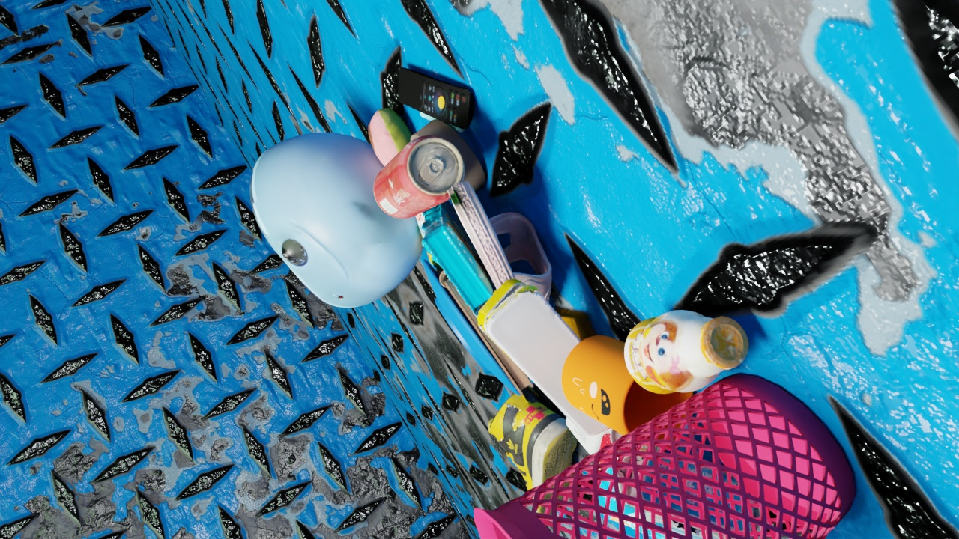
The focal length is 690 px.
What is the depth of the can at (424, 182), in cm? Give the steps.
Edge pixels: (383, 212), (454, 145)
Actual size parallel to the image plane ≈ 10.2 cm
Size in pixels = √((454 − 383)² + (212 − 145)²) = 98 px
Depth = focal length × actual size ÷ size in pixels = 690 × 10.2 ÷ 98 = 71.8 cm
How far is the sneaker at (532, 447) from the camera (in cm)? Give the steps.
Edge pixels: (509, 397), (559, 473)
Actual size parallel to the image plane ≈ 13.3 cm
Size in pixels = √((559 − 509)² + (473 − 397)²) = 91 px
Depth = focal length × actual size ÷ size in pixels = 690 × 13.3 ÷ 91 = 100.8 cm
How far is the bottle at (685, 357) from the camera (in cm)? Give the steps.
Edge pixels: (623, 350), (748, 350)
Actual size parallel to the image plane ≈ 9.4 cm
Size in pixels = 748 − 623 = 125 px
Depth = focal length × actual size ÷ size in pixels = 690 × 9.4 ÷ 125 = 51.9 cm
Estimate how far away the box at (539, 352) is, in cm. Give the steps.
Edge pixels: (480, 307), (582, 412)
Actual size parallel to the image plane ≈ 14.5 cm
Size in pixels = √((582 − 480)² + (412 − 307)²) = 146 px
Depth = focal length × actual size ÷ size in pixels = 690 × 14.5 ÷ 146 = 68.5 cm
